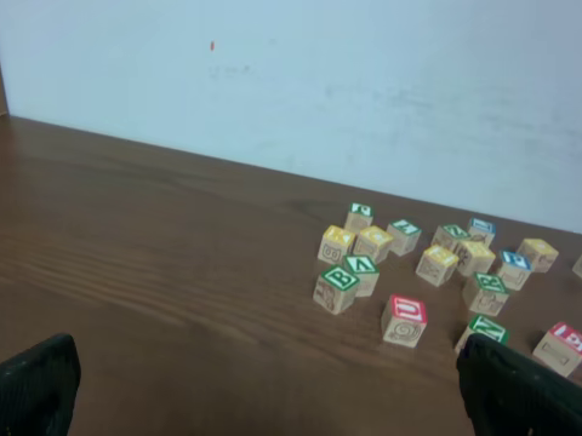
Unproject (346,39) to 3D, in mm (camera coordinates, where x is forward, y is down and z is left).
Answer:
(533, -240, -73)

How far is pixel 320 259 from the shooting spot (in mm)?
446

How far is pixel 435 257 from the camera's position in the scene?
1.438 ft

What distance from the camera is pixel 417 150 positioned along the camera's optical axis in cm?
59.5

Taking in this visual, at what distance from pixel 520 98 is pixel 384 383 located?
43.6cm

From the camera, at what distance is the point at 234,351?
317 mm

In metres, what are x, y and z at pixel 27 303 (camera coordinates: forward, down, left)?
(0.317, 0.072, 0.223)

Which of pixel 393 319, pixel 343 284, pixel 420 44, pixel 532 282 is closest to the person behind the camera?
pixel 393 319

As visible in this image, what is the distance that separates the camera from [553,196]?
60.6 cm

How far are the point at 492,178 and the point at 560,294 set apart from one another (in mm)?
197

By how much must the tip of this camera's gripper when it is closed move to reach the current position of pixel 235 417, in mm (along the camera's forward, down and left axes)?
(175, 104, 31)

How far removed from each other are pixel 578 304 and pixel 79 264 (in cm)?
54.2

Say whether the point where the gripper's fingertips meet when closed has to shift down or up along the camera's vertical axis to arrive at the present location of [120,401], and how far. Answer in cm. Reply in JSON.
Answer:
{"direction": "down", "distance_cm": 9.2}

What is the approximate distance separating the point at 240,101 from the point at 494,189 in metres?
0.404

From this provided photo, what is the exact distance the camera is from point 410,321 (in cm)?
34.3

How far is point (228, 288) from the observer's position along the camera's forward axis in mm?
379

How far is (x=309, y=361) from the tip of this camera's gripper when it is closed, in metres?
0.245

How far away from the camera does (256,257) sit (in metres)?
0.429

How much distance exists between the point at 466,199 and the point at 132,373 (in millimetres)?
535

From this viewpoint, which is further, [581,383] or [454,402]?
[581,383]

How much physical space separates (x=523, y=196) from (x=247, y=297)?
0.468m

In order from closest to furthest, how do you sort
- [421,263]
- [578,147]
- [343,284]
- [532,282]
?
[343,284] < [421,263] < [532,282] < [578,147]

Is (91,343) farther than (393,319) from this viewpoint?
No

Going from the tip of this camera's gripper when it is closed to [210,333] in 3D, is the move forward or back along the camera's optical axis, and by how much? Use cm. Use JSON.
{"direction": "forward", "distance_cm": 23.3}

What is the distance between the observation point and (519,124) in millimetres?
560

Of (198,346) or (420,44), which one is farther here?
(420,44)

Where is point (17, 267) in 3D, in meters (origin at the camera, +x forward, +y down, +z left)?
(0.350, 0.046, 0.256)
